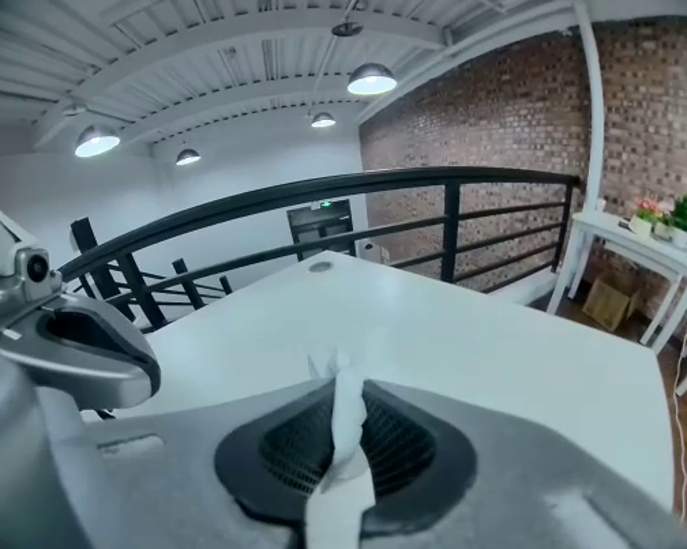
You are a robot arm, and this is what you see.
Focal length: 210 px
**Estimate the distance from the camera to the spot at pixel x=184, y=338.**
0.35 meters

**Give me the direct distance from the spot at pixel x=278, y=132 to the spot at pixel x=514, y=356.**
5.86 meters

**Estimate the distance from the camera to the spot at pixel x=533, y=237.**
1.69 meters

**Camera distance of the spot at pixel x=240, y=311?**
0.41 meters

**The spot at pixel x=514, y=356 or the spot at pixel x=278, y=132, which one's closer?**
the spot at pixel x=514, y=356

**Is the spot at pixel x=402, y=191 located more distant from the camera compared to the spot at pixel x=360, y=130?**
no

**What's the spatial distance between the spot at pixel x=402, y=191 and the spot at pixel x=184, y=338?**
4.34 meters

